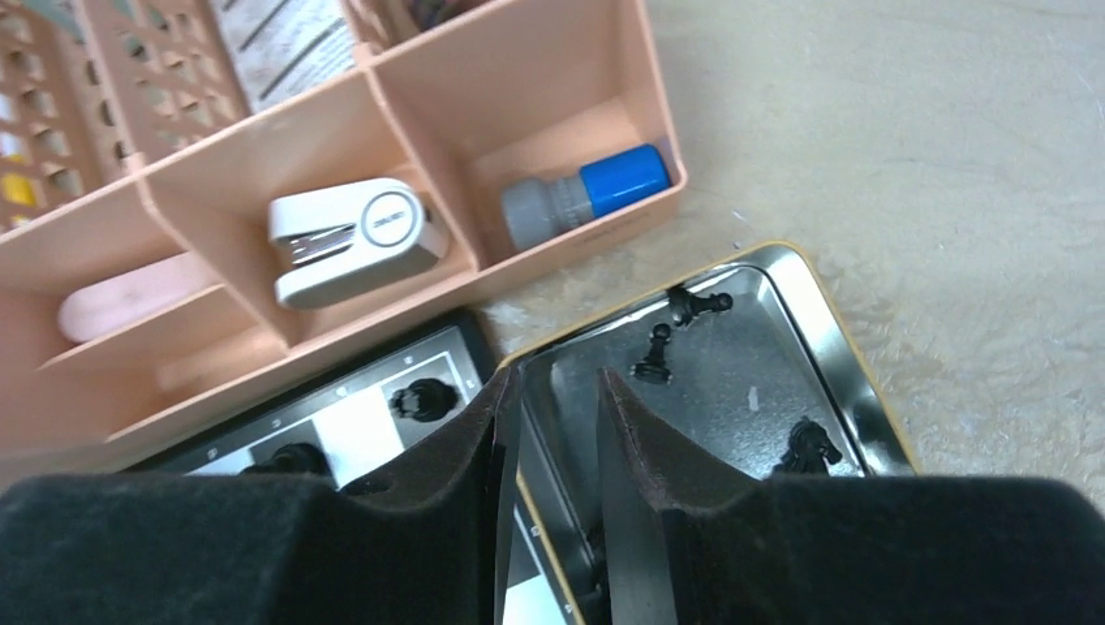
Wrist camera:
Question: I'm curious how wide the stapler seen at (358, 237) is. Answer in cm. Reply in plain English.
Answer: In reality, the stapler seen at (358, 237) is 4 centimetres wide.

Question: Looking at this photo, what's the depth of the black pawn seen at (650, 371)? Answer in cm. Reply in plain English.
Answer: The distance from the camera to the black pawn seen at (650, 371) is 23 centimetres.

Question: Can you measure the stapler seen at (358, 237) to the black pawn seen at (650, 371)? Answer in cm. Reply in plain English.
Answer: The 3D distance between the stapler seen at (358, 237) and the black pawn seen at (650, 371) comes to 12 centimetres.

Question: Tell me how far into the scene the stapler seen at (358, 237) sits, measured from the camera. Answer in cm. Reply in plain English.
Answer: From where the picture was taken, the stapler seen at (358, 237) is about 20 centimetres away.

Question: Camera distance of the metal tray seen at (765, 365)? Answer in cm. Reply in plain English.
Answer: Relative to the camera, the metal tray seen at (765, 365) sits at a depth of 23 centimetres.

